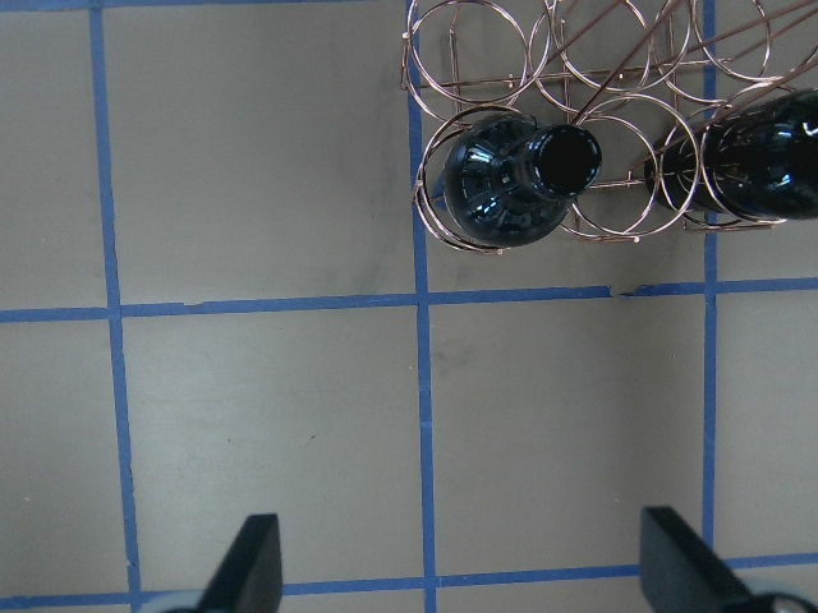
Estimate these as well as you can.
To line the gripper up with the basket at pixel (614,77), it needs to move 15 centimetres to the right.
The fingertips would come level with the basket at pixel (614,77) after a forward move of 32 centimetres.
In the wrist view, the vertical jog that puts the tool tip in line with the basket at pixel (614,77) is 21 centimetres up.
